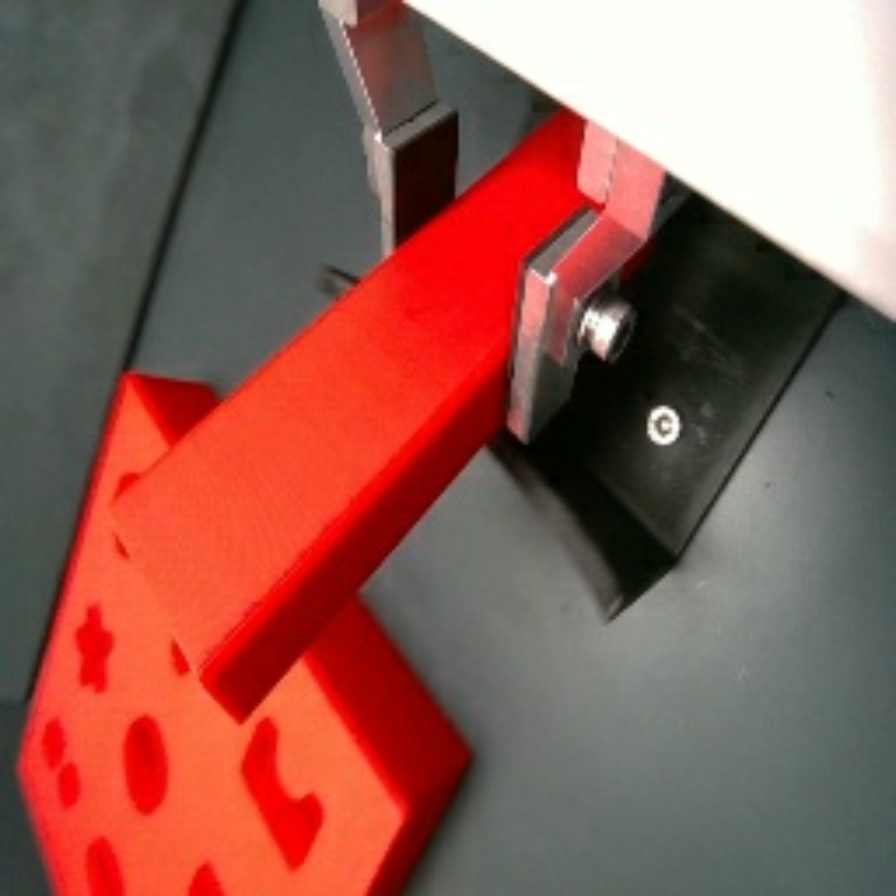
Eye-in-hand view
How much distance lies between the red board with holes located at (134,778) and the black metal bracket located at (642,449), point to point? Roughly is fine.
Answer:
Just about 11 in.
